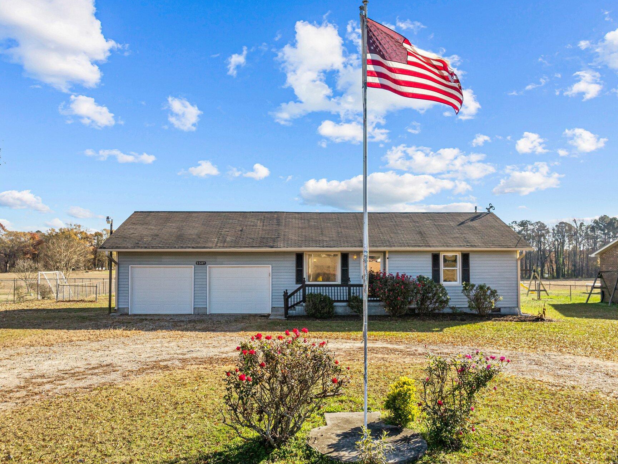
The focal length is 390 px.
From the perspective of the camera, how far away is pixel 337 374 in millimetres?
4576

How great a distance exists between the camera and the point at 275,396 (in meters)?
4.44

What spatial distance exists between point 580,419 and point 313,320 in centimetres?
1061

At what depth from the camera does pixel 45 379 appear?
7.61 m

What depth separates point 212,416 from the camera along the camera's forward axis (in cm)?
553

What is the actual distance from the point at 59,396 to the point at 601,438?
7961 mm

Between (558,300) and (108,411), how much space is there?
985 inches

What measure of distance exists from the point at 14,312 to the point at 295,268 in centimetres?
1255

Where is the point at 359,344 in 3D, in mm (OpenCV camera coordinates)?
(1378, 3098, 10777)

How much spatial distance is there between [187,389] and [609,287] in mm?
24389

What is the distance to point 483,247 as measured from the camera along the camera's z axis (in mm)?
16452

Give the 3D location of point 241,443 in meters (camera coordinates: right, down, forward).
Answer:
(-0.80, 2.52, 4.68)

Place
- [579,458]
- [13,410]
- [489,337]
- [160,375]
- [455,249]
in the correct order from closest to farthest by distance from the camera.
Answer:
[579,458]
[13,410]
[160,375]
[489,337]
[455,249]

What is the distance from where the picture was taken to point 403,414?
484 cm

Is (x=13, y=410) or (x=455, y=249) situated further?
(x=455, y=249)

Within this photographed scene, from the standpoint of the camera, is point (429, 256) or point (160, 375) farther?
point (429, 256)

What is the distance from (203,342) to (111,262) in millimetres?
8159

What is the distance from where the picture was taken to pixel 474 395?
4674 mm

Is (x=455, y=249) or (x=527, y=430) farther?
(x=455, y=249)

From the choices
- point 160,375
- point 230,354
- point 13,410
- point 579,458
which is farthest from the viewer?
point 230,354

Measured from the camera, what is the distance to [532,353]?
9.55 metres

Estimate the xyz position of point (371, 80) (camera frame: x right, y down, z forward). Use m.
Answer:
(0.82, -1.99, 5.19)

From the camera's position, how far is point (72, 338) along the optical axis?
460 inches
